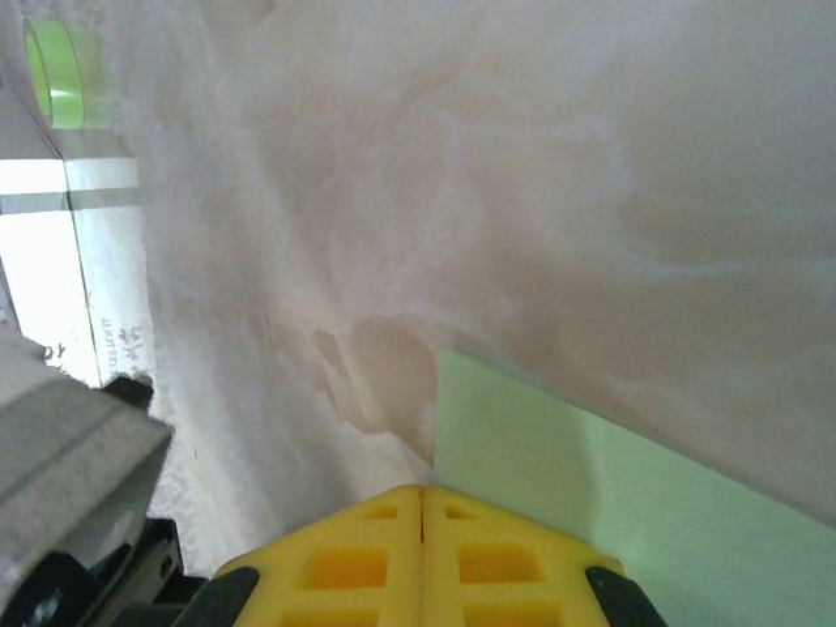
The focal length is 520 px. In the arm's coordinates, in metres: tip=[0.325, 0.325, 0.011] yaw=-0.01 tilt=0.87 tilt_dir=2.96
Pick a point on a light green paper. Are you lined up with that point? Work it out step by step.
Light green paper: pixel (719, 554)
Going straight down, the gripper lands at: (436, 504)
Error right in the image ≈ 0.046 m
Error up in the image ≈ 0.020 m (measured in the arm's xy plane; from this camera angle, the point appears below the landing spot)
Image right, in the arm's axes = (cos(yaw), sin(yaw)) = (cos(-0.01), sin(-0.01)) = (1.000, -0.010)
Image up, in the arm's axes = (-sin(yaw), cos(yaw)) = (0.010, 1.000)
Move = error right × image right + error up × image up = 0.046 × (1.000, -0.010) + 0.020 × (0.010, 1.000) = (0.046, 0.020) m
Target = tip + move = (0.325, 0.325) + (0.046, 0.020) = (0.371, 0.345) m
Length of the move = √(0.046² + 0.020²) = 0.050 m
Lined up (within 0.02 m)? 0.050 ≥ 0.02, so no
